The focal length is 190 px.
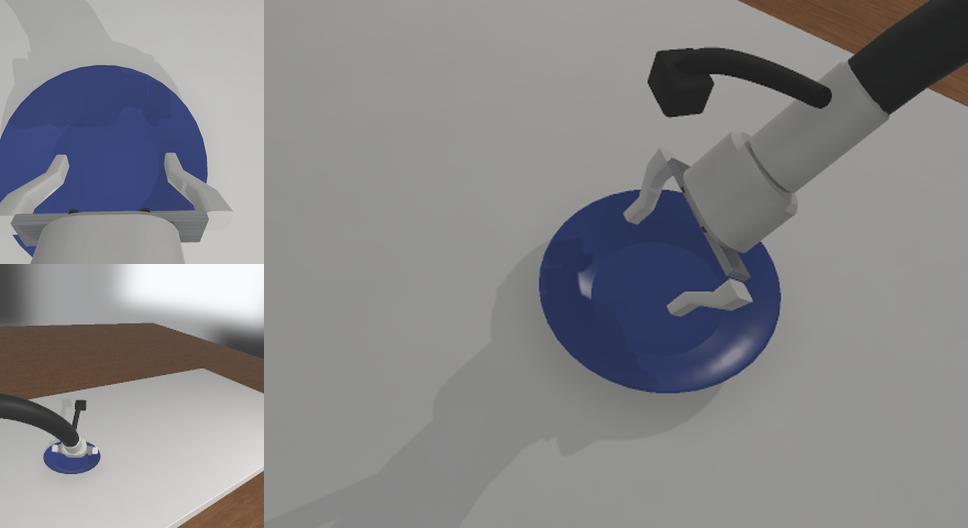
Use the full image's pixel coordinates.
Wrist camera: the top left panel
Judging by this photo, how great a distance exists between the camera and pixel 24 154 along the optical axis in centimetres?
16.6

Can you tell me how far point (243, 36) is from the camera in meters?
0.204

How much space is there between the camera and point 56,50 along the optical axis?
0.639 feet

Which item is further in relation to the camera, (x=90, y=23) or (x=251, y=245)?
(x=90, y=23)

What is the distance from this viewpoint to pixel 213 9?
0.207 meters

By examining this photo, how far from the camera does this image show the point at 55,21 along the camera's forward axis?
199 mm

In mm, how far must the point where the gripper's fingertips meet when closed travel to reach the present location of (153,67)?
104

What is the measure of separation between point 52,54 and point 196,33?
0.149 m

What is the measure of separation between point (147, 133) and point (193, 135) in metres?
0.041

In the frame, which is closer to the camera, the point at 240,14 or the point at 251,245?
the point at 251,245

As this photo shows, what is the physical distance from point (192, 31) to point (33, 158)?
0.199 meters

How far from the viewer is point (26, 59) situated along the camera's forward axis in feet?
0.630

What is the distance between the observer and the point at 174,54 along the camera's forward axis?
0.651 ft

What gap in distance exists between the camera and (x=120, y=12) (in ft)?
0.666

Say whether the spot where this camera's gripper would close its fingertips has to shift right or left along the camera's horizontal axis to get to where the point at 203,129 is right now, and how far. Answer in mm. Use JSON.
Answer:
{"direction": "right", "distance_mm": 81}

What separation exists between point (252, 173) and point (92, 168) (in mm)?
151

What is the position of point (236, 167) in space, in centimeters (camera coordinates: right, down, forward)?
(9.9, 3.3, 18.4)

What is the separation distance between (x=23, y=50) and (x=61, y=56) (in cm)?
3.8

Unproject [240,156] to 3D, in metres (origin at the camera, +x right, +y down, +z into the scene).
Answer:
(0.104, 0.023, 0.186)

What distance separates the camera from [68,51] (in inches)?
7.67

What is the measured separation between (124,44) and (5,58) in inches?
4.64

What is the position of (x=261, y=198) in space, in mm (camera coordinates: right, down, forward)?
(121, 62, 181)

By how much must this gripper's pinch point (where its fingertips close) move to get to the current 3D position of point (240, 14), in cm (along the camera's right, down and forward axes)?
(12.8, -14.7, 5.8)

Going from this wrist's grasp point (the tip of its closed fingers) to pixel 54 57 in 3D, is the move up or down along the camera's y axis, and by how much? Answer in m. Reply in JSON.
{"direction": "up", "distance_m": 0.096}
